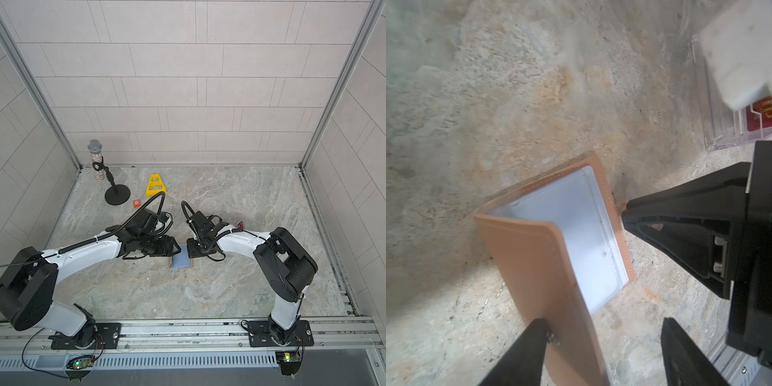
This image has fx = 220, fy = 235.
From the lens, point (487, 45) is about 4.8 inches away.
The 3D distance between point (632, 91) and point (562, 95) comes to 2.4 inches.
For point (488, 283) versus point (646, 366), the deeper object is point (646, 366).
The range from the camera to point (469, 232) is 4.9 inches.
